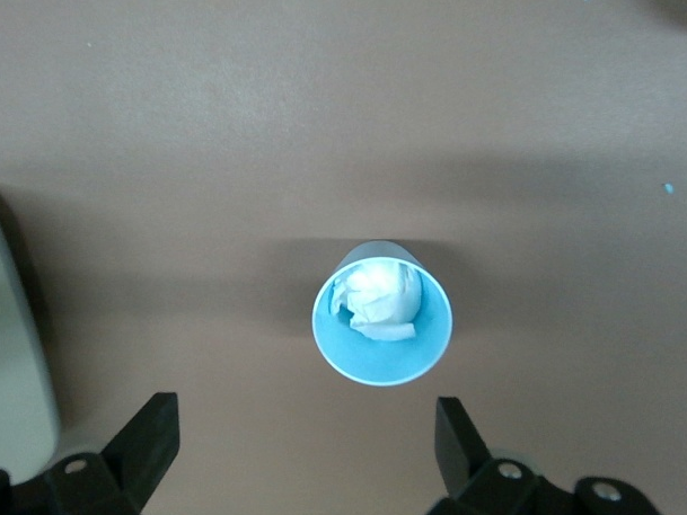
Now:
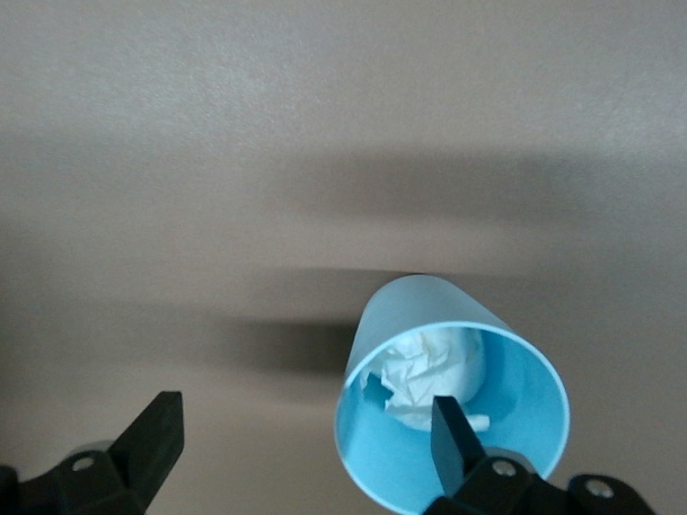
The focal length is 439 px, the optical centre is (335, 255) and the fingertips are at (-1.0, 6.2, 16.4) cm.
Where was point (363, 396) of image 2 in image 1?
[337, 318]
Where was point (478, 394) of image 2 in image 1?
[416, 316]
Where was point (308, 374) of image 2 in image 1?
[302, 316]
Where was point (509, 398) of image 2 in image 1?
[430, 316]
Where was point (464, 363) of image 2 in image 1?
[401, 294]
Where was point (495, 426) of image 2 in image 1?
[423, 336]
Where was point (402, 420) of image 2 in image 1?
[360, 330]
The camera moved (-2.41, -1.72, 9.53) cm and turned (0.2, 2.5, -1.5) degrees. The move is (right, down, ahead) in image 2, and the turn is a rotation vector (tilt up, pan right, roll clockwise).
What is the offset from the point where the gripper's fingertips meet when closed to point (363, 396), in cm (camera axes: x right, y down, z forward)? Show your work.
In image 1: (337, 318)
Lens distortion: small
With the camera's turn undone = (337, 318) rotated by (-0.2, -2.5, 1.5) degrees = (316, 319)
Shift in y = 319 - 396 = -77 px
Pixels from centre = 319 - 255 = 64 px
Depth = (focal length * move down - pixels from centre * move ahead) / shift = (439 * (-1.72) - 64 * 9.53) / (-77) = (-755.08 - 609.92) / (-77) = -1365 / (-77) = 17.7 cm
Right of the camera = (x - centre x) * depth / focal length = (363 - 335) * 17.7 / 439 = 1.1 cm
Down from the camera = (y - centre y) * depth / focal length = (396 - 255) * 17.7 / 439 = 5.7 cm
From the fingertips = (right, down, depth) - fingertips = (1.1, 5.7, 17.7) - (-1.0, 6.2, 16.4) = (2.1, -0.5, 1.3) cm
Would the fingertips close on that exact spot? maybe
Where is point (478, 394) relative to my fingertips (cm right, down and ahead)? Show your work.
In image 1: (416, 316)
Lens distortion: small
With the camera's turn undone = (416, 316) rotated by (-0.2, -2.5, 1.5) degrees = (395, 319)
Shift in x = 395 - 478 = -83 px
Pixels from centre = 395 - 335 = 60 px
Depth = (focal length * move right - pixels from centre * move ahead) / shift = (439 * (-2.41) - 60 * 9.53) / (-83) = (-1057.99 - 571.8) / (-83) = -1629.79 / (-83) = 19.6 cm
Right of the camera = (x - centre x) * depth / focal length = (478 - 335) * 19.6 / 439 = 6.4 cm
Down from the camera = (y - centre y) * depth / focal length = (394 - 255) * 19.6 / 439 = 6.2 cm
From the fingertips = (right, down, depth) - fingertips = (6.4, 6.2, 19.6) - (-1.0, 6.2, 16.4) = (7.4, 0.0, 3.2) cm
Would the fingertips close on that exact spot? no
